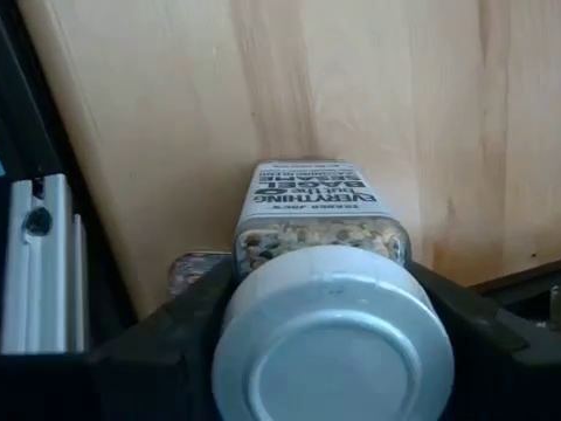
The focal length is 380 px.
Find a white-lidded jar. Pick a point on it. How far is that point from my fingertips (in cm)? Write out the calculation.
Where the fingertips would meet: pixel (323, 277), depth ≈ 10.9 cm
White-lidded jar: pixel (332, 352), depth ≈ 6.7 cm
Forward = object depth - fingertip depth = 6.7 - 10.9 = -4.2 cm
Right of the fingertips ≈ -0.2 cm
Down from the fingertips ≈ 0.6 cm
Total distance = sqrt(forward^2 + right^2 + down^2) = sqrt((-4.2)^2 + (-0.2)^2 + 0.6^2) = 4.2 cm
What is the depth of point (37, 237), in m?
0.141
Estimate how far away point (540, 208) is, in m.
0.199
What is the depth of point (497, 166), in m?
0.186
